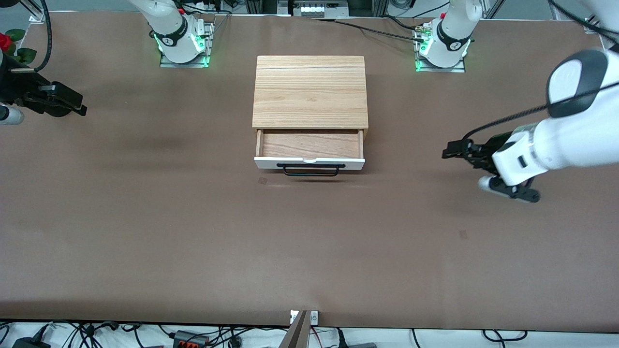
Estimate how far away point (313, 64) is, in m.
1.01
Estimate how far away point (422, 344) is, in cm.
94.6
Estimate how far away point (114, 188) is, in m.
1.10
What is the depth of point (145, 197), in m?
1.09
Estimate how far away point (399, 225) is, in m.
1.06
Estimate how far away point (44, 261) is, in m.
1.02
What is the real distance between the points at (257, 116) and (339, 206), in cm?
40.5
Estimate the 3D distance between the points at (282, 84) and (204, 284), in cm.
67.4
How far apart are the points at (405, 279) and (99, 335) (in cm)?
95.6
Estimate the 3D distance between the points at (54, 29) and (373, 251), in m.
1.57
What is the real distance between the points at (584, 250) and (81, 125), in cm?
181.1
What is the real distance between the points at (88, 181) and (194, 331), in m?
0.64
